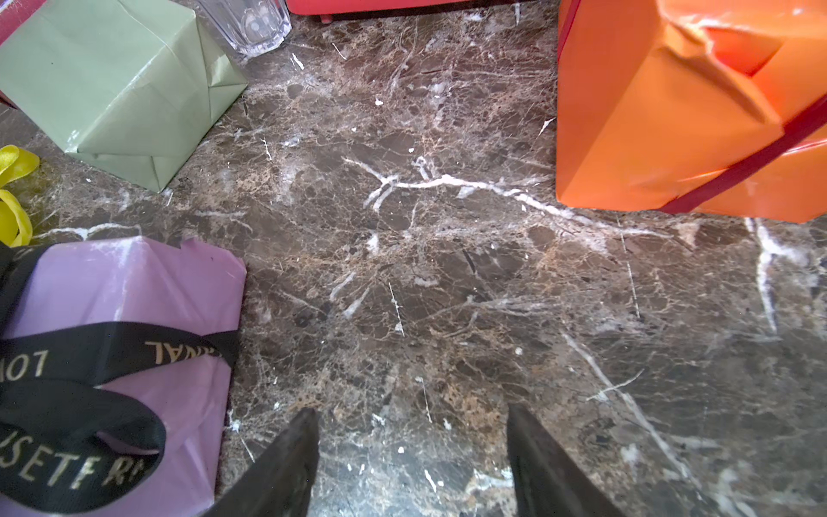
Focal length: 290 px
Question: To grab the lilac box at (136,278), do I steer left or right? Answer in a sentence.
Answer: From the hand's current position, the lilac box at (136,278) is to the left.

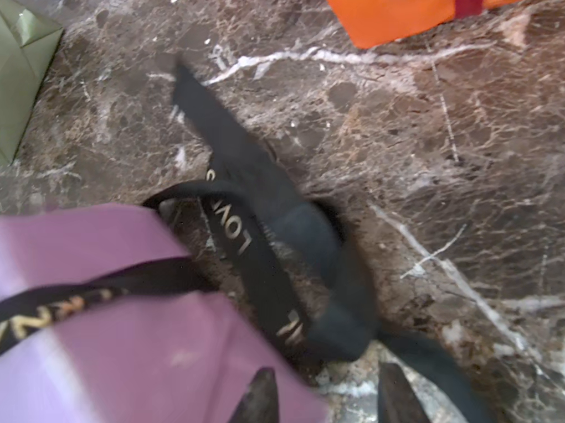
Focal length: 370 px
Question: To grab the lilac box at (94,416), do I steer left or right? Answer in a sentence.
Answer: From the hand's current position, the lilac box at (94,416) is to the left.

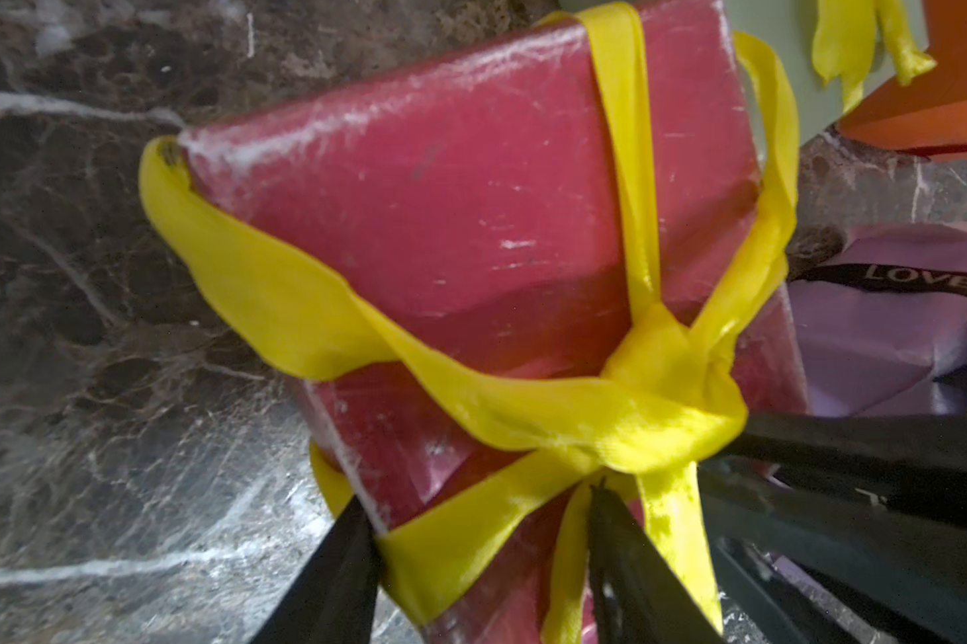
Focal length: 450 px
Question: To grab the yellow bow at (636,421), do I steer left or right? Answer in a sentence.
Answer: From the hand's current position, the yellow bow at (636,421) is to the right.

